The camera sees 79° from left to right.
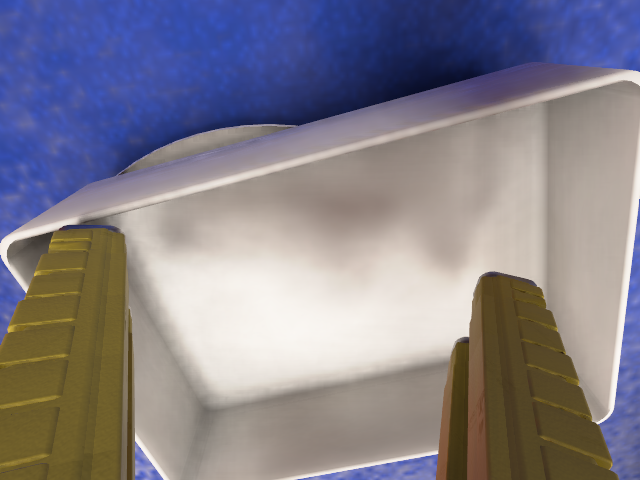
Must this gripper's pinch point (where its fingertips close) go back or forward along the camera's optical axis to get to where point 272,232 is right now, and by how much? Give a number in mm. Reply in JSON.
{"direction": "forward", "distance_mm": 52}

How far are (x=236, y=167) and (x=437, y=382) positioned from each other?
17.1 cm

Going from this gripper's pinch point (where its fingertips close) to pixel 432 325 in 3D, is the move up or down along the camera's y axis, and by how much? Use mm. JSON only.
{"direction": "down", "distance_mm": 28}

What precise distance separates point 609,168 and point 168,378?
228 mm

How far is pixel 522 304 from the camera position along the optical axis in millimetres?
119

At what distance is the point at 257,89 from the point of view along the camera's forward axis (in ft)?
0.627

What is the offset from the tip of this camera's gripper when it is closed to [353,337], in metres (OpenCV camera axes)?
(0.026, 0.035, 0.084)

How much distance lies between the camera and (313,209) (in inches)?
7.55

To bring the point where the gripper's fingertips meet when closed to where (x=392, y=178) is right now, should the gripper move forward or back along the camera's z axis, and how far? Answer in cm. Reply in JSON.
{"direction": "forward", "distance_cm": 4.0}

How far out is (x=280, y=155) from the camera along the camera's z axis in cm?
13.1

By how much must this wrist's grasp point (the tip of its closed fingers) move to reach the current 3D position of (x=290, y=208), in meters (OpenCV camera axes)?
(-0.008, -0.038, 0.046)

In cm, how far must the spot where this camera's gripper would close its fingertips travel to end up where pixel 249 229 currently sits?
6.5

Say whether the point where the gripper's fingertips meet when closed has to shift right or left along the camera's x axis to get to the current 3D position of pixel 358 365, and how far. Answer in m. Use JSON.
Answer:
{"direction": "right", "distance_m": 0.030}

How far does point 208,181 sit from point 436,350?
0.575 feet

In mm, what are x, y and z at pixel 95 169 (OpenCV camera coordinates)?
(-121, -38, 208)

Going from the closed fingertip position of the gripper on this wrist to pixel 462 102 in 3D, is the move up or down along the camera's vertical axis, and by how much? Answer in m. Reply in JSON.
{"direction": "up", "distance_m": 0.068}

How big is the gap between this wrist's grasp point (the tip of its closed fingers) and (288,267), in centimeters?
6.3

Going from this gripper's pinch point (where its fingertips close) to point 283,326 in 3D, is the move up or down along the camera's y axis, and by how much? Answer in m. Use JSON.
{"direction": "down", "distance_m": 0.028}

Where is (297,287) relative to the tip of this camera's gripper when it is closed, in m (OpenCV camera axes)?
(-0.006, 0.004, 0.067)

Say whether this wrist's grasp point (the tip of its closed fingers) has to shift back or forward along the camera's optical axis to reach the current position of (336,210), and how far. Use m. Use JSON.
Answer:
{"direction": "forward", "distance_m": 0.047}
